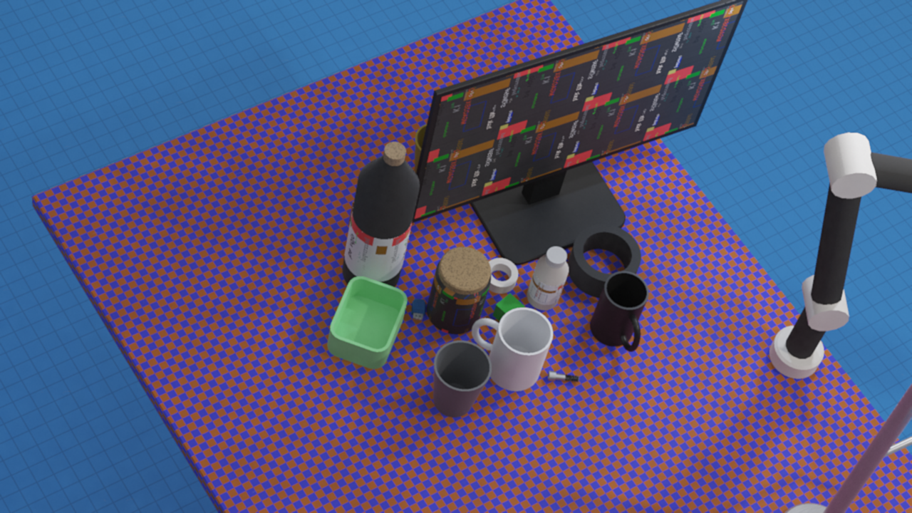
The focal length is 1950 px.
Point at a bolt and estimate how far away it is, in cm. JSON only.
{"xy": [561, 377], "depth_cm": 288.1}
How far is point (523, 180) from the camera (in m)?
2.949
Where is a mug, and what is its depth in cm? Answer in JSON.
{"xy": [620, 311], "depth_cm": 285.5}
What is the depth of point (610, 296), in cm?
293.5
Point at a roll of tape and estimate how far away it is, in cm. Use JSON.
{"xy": [508, 270], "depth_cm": 297.3}
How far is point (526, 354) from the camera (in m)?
2.784
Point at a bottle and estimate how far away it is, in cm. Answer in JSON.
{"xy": [381, 218], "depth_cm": 275.3}
